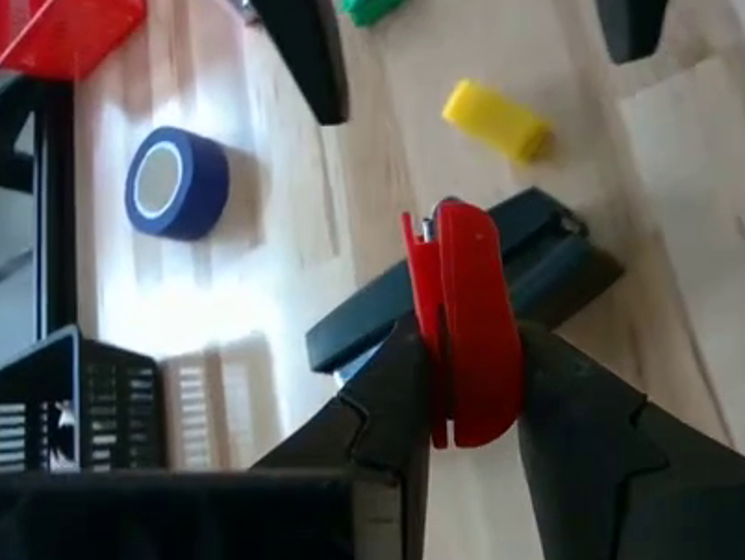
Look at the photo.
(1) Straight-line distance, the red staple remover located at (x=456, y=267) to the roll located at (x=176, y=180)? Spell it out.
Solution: twenty-seven centimetres
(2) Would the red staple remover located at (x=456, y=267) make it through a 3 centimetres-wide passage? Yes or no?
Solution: yes
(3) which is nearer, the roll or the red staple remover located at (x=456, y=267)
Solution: the red staple remover
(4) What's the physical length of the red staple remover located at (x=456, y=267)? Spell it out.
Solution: four centimetres
